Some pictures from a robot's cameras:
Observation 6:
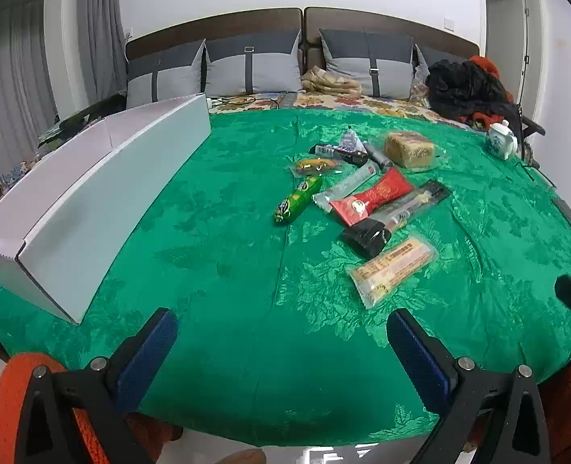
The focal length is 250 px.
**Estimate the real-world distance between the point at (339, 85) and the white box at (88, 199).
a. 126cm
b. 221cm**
a

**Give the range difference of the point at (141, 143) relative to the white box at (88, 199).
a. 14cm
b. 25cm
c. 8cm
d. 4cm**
c

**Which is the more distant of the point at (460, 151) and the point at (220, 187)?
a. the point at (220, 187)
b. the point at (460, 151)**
b

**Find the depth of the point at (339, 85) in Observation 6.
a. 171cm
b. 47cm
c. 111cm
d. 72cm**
c

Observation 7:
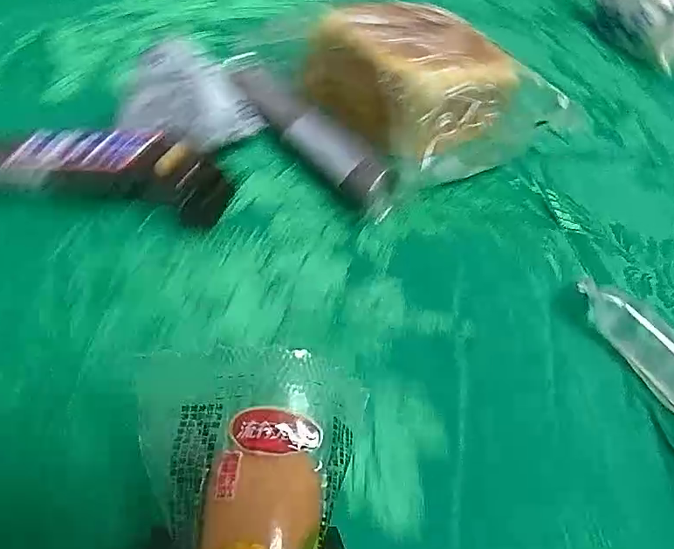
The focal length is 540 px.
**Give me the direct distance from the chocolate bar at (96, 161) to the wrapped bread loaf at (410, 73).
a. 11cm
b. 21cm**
a

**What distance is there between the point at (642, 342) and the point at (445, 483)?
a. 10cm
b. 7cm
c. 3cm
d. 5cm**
a

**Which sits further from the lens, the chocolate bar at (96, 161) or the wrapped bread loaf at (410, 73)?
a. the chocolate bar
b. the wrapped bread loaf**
b

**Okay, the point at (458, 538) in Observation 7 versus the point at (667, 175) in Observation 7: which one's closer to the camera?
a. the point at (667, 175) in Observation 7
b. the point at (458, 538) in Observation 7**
b

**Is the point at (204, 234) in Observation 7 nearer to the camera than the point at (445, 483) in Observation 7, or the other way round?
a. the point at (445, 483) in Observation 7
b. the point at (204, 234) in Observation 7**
a

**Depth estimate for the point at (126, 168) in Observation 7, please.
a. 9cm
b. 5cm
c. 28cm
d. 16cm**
d

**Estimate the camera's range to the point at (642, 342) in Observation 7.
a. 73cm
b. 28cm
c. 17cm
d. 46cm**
c

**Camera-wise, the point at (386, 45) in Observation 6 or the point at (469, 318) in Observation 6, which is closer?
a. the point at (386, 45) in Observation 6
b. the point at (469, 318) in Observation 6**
b

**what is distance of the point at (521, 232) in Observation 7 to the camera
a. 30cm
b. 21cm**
b

